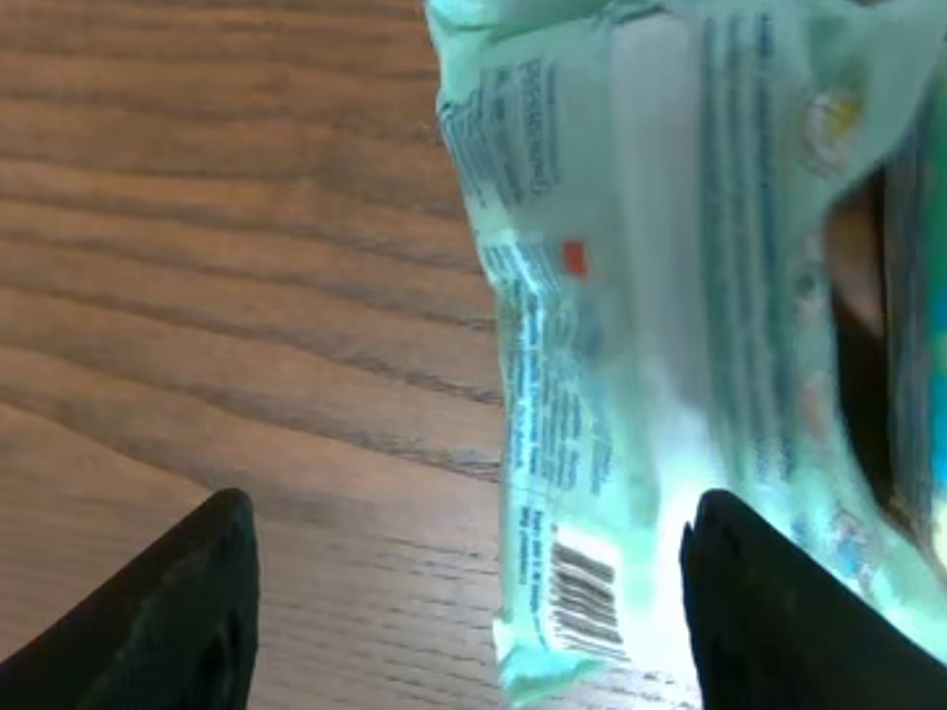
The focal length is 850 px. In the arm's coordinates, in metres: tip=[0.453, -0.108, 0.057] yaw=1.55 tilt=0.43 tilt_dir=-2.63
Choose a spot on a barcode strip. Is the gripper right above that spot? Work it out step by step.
Barcode strip: at (580, 575)
Spot straight below the gripper: (511, 444)
Gap right in the image ~ 0.011 m
Gap up in the image ~ -0.019 m
Image right, in the arm's axes = (cos(yaw), sin(yaw)) = (cos(1.55), sin(1.55)) = (0.021, 1.000)
Image up, in the arm's axes = (-sin(yaw), cos(yaw)) = (-1.000, 0.021)
Move = gap right * image right + gap up * image up = 0.011 * (0.021, 1.000) + (-0.019) * (-1.000, 0.021) = (0.019, 0.011) m
Goal = tip + move = (0.453, -0.108) + (0.019, 0.011) = (0.472, -0.097) m
Distance to move = sqrt(0.019**2 + 0.011**2) = 0.022 m
Lined up (within 0.02 m)? 0.022 >= 0.02, so no
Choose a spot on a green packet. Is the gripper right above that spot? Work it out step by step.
Green packet: at (669, 110)
Spot straight below the gripper: (511, 444)
Gap right in the image ~ 0.022 m
Gap up in the image ~ 0.049 m
Image right, in the arm's axes = (cos(yaw), sin(yaw)) = (cos(1.55), sin(1.55)) = (0.021, 1.000)
Image up, in the arm's axes = (-sin(yaw), cos(yaw)) = (-1.000, 0.021)
Move = gap right * image right + gap up * image up = 0.022 * (0.021, 1.000) + 0.049 * (-1.000, 0.021) = (-0.049, 0.023) m
Goal = tip + move = (0.453, -0.108) + (-0.049, 0.023) = (0.404, -0.085) m
Distance to move = sqrt((-0.049)**2 + 0.023**2) = 0.054 m
Lined up (within 0.02 m)? 0.054 >= 0.02, so no
